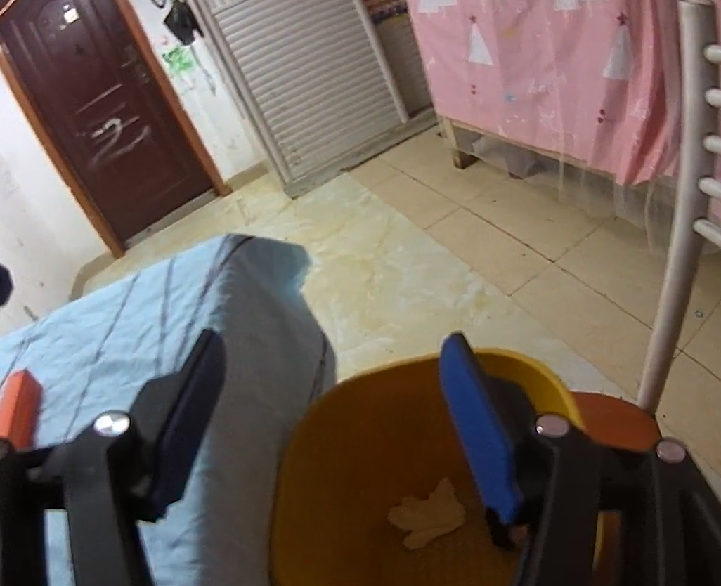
Given the spot at (473, 368) and the spot at (82, 289), the farther one from the lens is the spot at (82, 289).
When the spot at (218, 5) and the spot at (390, 314) are compared by distance to the camera, the closer is the spot at (390, 314).
The vector from the spot at (86, 62) to the spot at (82, 289) has a length of 1.4 m.
